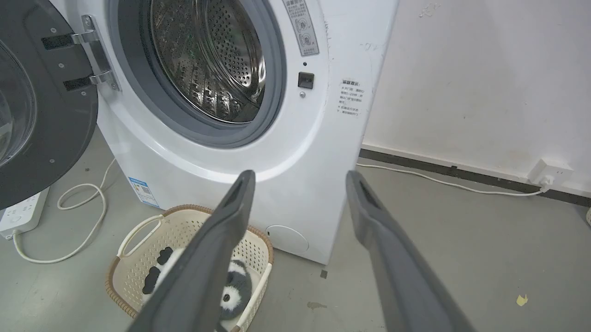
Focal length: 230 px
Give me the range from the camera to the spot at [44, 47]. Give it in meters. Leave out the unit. 0.351
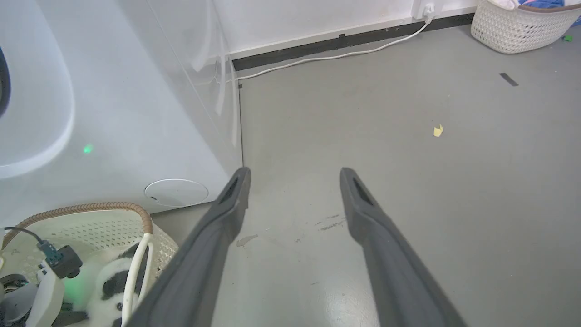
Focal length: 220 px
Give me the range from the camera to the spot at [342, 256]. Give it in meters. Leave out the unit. 0.421
